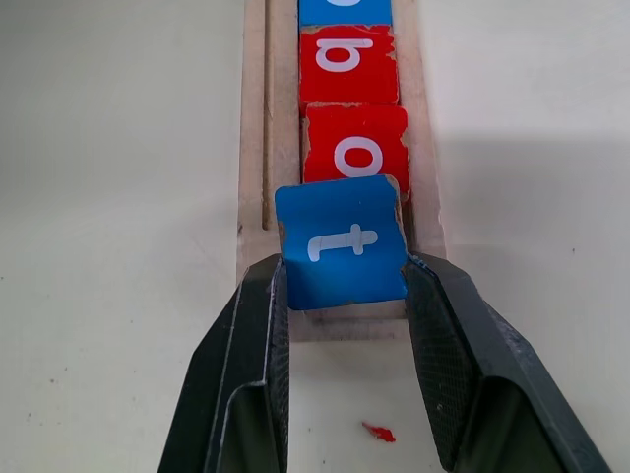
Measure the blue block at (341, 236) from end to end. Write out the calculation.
Physical size: about 3.0 cm
Opposite edges: (335, 180), (349, 302)
Apparent size = sqrt((349 - 335)^2 + (302 - 180)^2) = 123 px
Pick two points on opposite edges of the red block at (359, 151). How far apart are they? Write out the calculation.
Physical size: about 2.9 cm
Opposite edges: (305, 150), (408, 153)
Apparent size = sqrt((408 - 305)^2 + (153 - 150)^2) = 103 px
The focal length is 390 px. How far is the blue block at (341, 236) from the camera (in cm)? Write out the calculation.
Distance = focal length * physical size / apparent size = 390 * 3.0 / 123 = 9.5 cm
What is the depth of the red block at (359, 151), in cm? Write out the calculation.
Distance = focal length * physical size / apparent size = 390 * 2.9 / 103 = 11.0 cm
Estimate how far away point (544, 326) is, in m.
0.110
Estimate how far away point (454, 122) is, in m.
0.128
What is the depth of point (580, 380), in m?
0.107
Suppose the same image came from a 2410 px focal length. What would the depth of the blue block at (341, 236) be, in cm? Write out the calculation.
Distance = focal length * physical size / apparent size = 2410 * 3.0 / 123 = 58.8 cm
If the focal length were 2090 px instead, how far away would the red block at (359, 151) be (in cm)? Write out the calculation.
Distance = focal length * physical size / apparent size = 2090 * 2.9 / 103 = 58.8 cm
